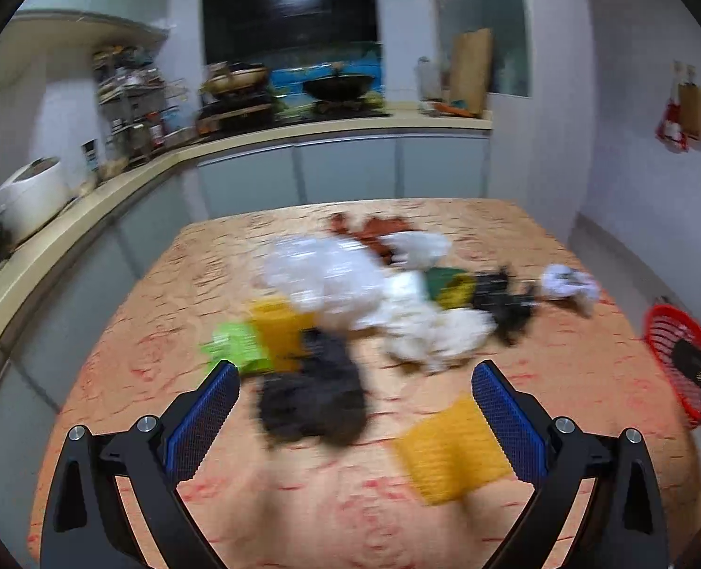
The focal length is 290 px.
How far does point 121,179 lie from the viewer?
62.7cm

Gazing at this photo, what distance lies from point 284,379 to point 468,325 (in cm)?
14.6

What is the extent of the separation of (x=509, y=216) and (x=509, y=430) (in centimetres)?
45.0

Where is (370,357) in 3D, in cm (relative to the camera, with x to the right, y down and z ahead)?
(1.6, 6.0, 23.4)

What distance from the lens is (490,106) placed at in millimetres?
859

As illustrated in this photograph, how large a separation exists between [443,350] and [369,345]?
6.5 centimetres

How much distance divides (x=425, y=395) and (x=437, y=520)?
0.315ft

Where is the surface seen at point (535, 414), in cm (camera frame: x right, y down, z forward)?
(5.7, 4.0, 6.9)

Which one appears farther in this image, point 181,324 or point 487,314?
point 181,324

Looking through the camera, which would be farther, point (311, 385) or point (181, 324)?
point (181, 324)

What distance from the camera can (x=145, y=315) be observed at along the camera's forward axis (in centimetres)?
29.3

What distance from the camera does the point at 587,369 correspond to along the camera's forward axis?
0.618 feet

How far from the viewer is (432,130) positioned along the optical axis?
0.92 meters

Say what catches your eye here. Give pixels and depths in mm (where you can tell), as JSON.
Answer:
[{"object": "table", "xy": [134, 348], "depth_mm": 251}, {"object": "dark crumpled wad", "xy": [314, 395], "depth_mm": 151}, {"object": "yellow mesh sheet", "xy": [448, 456]}]

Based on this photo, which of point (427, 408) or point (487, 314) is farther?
point (487, 314)

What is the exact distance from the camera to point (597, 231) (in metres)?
1.61

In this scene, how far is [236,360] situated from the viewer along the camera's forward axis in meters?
0.21

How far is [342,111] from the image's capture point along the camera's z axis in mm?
1064
